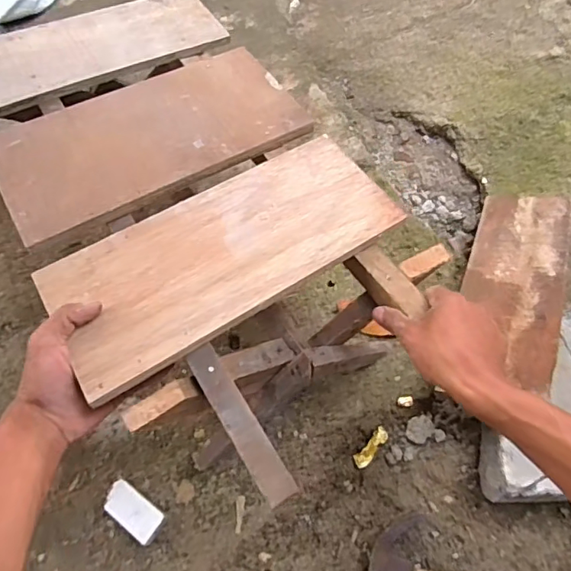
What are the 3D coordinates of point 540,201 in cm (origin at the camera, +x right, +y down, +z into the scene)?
(37.8, -12.7, 73.7)

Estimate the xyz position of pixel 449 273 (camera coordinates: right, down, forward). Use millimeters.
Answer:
(240, -20, 746)

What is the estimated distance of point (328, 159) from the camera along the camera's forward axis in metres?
0.574

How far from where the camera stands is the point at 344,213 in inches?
21.24

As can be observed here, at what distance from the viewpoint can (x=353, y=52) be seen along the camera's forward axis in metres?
0.940

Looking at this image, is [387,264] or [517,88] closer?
[387,264]

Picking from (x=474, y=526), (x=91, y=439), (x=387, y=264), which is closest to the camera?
(x=387, y=264)

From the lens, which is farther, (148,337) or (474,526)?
(474,526)

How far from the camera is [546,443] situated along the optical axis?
0.367 m

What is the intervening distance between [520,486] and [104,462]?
0.474m

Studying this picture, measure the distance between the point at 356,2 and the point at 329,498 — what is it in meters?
0.914

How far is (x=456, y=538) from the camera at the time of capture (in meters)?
0.603

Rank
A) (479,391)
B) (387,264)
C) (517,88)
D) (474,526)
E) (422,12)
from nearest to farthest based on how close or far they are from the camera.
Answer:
1. (479,391)
2. (387,264)
3. (474,526)
4. (517,88)
5. (422,12)

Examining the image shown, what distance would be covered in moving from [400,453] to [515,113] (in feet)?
1.981

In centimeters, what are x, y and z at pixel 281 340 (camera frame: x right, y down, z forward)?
(-0.4, 5.7, 56.7)

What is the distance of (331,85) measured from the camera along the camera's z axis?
0.918m

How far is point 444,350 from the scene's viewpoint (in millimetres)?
431

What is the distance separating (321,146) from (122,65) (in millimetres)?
309

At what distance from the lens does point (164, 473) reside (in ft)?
2.139

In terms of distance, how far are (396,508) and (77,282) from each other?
432 mm

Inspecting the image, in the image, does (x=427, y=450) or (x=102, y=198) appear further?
(x=427, y=450)

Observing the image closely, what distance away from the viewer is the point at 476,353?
42.4 centimetres

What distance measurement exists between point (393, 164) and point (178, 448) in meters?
0.559
